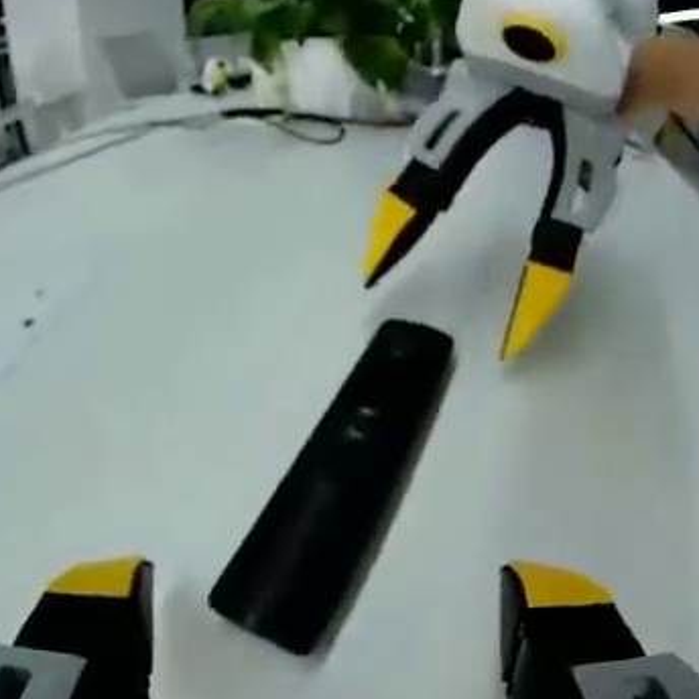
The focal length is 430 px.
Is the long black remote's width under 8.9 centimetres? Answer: yes
